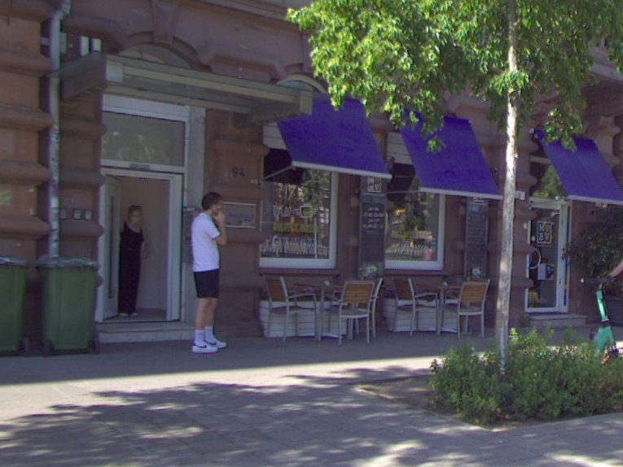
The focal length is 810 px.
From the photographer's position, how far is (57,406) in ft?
22.9

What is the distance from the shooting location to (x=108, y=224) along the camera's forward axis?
39.5 feet

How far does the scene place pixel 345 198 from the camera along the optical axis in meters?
12.7

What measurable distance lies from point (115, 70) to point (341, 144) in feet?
12.1

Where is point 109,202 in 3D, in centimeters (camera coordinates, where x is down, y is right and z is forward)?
(-41, -272, 1202)

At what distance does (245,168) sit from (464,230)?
4178 mm

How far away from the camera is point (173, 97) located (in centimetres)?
1075

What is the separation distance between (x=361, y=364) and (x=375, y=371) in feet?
1.26

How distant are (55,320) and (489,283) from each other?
6225mm

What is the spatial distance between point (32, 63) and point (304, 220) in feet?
14.5

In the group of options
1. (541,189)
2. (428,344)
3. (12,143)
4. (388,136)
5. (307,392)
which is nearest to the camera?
(307,392)

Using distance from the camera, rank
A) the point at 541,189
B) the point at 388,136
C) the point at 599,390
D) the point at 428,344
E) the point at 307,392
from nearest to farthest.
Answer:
the point at 599,390 < the point at 307,392 < the point at 428,344 < the point at 388,136 < the point at 541,189

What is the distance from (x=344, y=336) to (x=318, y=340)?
662 mm

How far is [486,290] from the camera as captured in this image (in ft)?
46.5

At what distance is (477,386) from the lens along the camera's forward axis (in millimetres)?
6929

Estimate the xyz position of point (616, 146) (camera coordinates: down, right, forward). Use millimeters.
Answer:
(-1736, 6222, 15855)

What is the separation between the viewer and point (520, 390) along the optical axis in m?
6.99

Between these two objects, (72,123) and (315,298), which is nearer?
(72,123)

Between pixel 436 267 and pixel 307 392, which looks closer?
pixel 307 392

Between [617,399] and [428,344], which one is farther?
[428,344]

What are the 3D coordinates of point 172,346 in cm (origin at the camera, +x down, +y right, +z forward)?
(133, -164, 1031)

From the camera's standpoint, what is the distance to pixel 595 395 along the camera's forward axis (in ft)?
23.2

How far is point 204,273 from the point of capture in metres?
10.1
